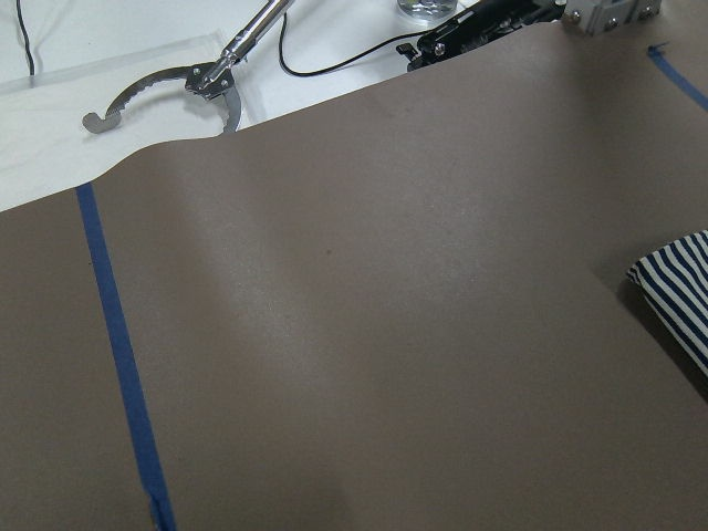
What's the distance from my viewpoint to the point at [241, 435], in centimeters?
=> Close to 24.4cm.
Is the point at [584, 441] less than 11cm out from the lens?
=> No.
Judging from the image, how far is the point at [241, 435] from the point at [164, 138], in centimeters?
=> Just about 35.1cm.
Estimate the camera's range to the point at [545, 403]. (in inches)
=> The camera is 9.7in from the point at [545, 403].
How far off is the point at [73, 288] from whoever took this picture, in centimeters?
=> 28.9cm, roughly.
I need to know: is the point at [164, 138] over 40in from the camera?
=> No.
